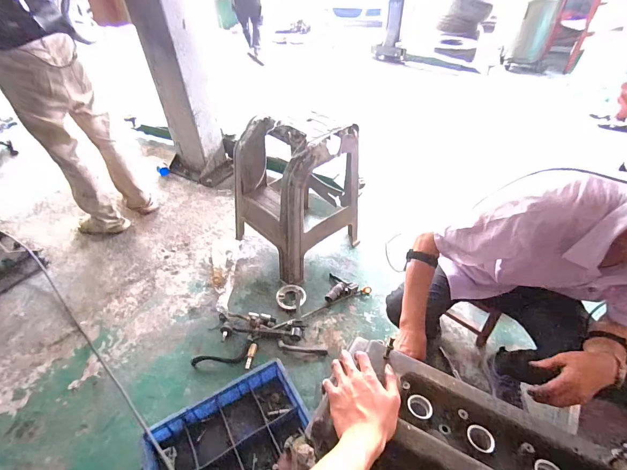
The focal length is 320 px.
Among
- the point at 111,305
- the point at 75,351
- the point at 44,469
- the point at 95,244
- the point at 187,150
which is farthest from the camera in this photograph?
the point at 187,150

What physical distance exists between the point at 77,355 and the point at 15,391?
18.0 cm

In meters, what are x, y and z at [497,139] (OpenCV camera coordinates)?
(1.303, -0.679, 2.302)

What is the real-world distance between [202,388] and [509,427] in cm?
91.9

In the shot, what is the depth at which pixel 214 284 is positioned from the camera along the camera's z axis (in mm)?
1373

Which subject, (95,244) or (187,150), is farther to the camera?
(187,150)

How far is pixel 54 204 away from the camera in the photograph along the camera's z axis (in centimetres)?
175.1

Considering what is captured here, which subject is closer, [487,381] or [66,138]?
[487,381]

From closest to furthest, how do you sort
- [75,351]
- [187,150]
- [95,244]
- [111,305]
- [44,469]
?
1. [44,469]
2. [75,351]
3. [111,305]
4. [95,244]
5. [187,150]

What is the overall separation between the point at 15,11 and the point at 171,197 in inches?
37.66

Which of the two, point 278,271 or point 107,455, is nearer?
point 107,455

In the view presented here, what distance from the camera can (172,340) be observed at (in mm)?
1188

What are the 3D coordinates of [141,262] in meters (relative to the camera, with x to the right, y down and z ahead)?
(-0.757, 0.122, 1.430)

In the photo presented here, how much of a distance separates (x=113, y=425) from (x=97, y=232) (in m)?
0.918

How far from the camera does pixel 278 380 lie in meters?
1.077

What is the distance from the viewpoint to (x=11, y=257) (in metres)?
1.366

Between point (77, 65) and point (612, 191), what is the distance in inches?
68.93

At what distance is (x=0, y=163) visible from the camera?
2.006 m

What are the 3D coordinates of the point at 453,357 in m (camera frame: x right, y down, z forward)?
(0.505, 0.445, 1.172)

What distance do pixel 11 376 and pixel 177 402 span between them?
55.0 centimetres

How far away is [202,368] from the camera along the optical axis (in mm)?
1112

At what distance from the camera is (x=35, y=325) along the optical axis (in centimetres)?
121.3

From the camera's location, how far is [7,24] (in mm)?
1100
